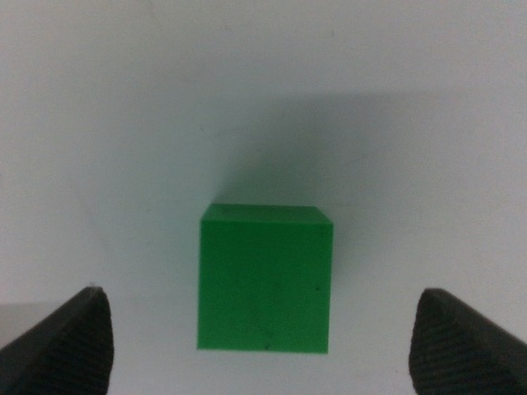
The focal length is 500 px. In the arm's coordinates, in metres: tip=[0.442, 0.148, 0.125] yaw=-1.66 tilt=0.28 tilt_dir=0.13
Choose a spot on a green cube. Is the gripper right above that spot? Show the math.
Green cube: pixel (266, 241)
Spot straight below the gripper: (262, 269)
Gap right in the picture ≈ 0.001 m
Gap up in the picture ≈ 0.010 m
Picture right, in the arm's axes = (cos(yaw), sin(yaw)) = (cos(-1.66), sin(-1.66)) = (-0.089, -0.996)
Picture up, in the arm's axes = (-sin(yaw), cos(yaw)) = (0.996, -0.089)
Move = gap right × picture right + gap up × picture up = 0.001 × (-0.089, -0.996) + 0.010 × (0.996, -0.089) = (0.010, -0.002) m
New position = tip + move = (0.442, 0.148) + (0.010, -0.002) = (0.452, 0.146) m
Length of the move = √(0.010² + (-0.002)²) = 0.010 m
Lined up (within 0.02 m)? 0.010 < 0.02, so yes
